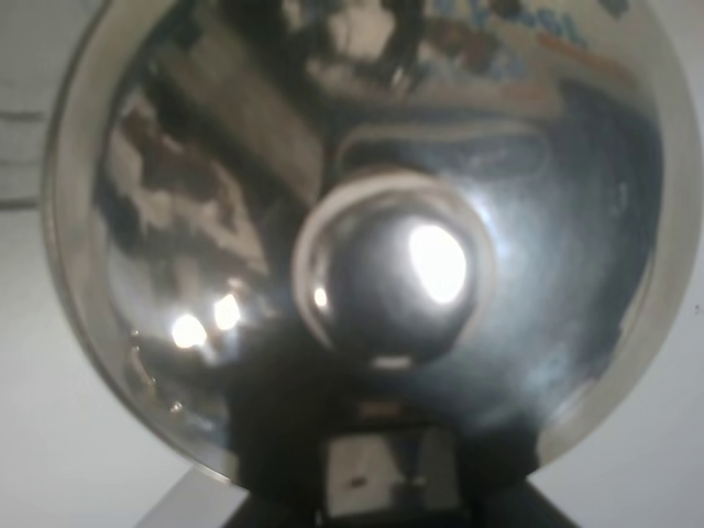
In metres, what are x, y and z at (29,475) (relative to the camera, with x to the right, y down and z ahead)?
(-0.188, 0.120, 0.390)

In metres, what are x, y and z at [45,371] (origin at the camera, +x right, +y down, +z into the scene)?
(-0.145, 0.049, 0.318)

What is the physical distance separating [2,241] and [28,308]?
0.046 m

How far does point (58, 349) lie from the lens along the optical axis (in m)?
0.311

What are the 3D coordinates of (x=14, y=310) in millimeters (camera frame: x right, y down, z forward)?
(-135, 18, 270)

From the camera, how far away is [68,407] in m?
0.357

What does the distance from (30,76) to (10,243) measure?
0.233ft

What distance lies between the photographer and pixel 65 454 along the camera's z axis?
39.6cm

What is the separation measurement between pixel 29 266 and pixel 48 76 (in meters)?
0.087

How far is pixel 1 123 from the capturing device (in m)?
0.203

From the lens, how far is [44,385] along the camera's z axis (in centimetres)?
32.7

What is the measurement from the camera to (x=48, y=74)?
19.7cm

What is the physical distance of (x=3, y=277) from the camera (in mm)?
252

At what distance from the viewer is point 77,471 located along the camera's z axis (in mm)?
423

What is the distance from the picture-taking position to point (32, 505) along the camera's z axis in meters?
0.424
